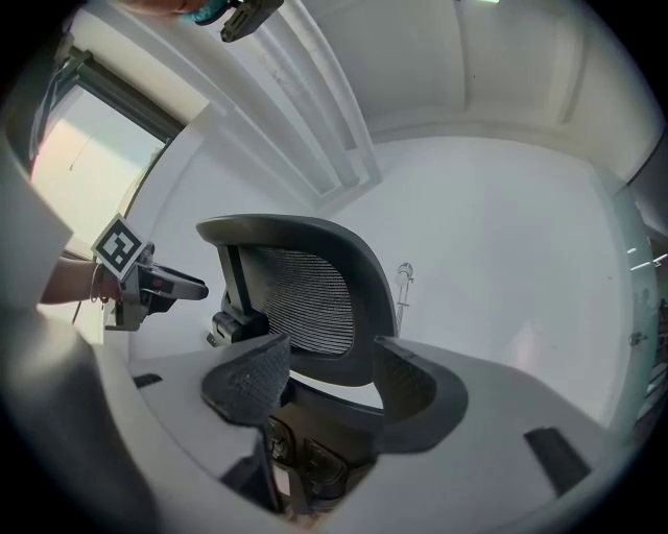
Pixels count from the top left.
the surface at (397, 189) camera distance: 39.8 in
the surface at (261, 305) z-depth: 6.8 in
distance from camera to the surface at (241, 326): 6.0 in
